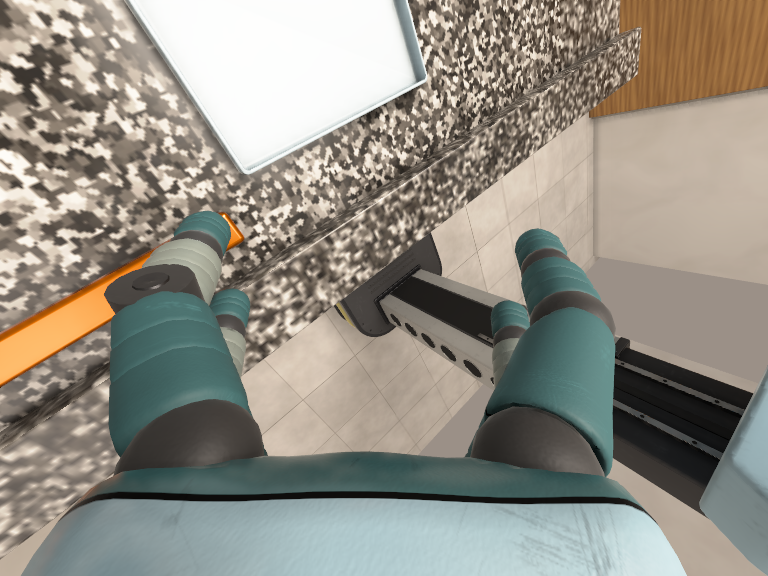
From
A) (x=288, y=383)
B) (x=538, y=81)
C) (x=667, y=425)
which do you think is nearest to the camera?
(x=538, y=81)

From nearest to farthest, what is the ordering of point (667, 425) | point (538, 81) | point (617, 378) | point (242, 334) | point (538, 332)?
point (538, 332)
point (242, 334)
point (538, 81)
point (667, 425)
point (617, 378)

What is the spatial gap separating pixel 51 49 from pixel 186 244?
5.02 inches

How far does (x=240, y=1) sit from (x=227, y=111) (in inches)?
2.11

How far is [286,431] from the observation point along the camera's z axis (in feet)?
4.145

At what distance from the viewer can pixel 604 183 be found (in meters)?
2.089

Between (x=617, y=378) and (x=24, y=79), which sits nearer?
(x=24, y=79)

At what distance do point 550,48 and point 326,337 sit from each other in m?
1.139

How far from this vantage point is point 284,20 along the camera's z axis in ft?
0.525

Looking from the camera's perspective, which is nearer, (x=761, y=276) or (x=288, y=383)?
(x=288, y=383)

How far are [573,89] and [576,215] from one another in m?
2.263

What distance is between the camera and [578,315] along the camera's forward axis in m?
0.066

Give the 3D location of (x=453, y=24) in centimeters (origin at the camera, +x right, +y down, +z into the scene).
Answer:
(5.4, -20.4, 22.0)

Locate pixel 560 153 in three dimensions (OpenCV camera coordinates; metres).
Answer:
(1.125, -0.857, 1.812)

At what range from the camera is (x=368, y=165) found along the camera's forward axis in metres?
0.214

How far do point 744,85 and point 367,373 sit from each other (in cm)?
225.9

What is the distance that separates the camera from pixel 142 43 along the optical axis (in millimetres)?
135

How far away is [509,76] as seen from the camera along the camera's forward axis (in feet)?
0.873

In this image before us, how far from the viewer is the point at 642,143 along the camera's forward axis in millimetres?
1792

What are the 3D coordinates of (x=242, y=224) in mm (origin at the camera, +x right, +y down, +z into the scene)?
(-89, -40, 179)

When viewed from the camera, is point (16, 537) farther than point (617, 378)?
No

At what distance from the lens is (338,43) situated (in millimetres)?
178

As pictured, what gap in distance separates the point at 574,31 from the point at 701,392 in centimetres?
56.3
